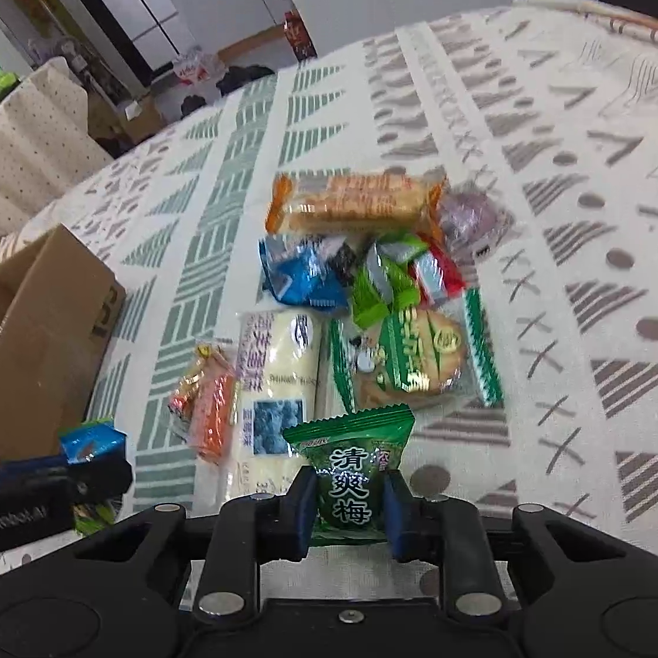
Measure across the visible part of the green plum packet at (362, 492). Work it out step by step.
Real size ≈ 4.3 cm
Opposite edges: (346, 415), (372, 541)
Apparent size = √((372 - 346)² + (541 - 415)²) = 129 px
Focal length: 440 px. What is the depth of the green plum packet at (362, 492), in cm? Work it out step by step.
Depth = focal length · real size / apparent size = 440 · 4.3 / 129 = 14.7 cm
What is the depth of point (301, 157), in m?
0.371
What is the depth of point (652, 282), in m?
0.190
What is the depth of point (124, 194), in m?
0.523
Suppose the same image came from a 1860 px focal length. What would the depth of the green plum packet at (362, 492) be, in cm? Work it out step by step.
Depth = focal length · real size / apparent size = 1860 · 4.3 / 129 = 62.0 cm
